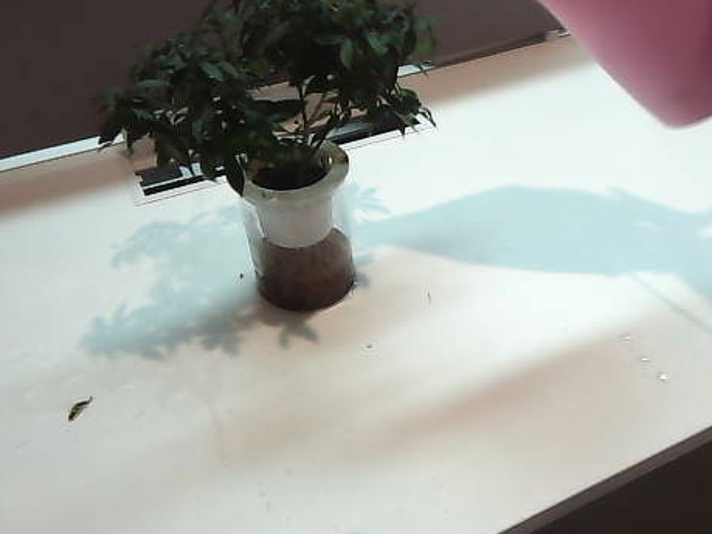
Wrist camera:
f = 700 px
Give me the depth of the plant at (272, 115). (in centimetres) 53.2 centimetres
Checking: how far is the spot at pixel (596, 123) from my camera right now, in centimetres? 95.6 centimetres
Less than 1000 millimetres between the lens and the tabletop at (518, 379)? yes
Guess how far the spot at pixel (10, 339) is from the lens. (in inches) 27.6 inches
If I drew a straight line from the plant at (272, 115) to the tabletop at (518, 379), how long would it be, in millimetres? 310 millimetres
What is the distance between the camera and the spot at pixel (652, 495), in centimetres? 124.3 centimetres
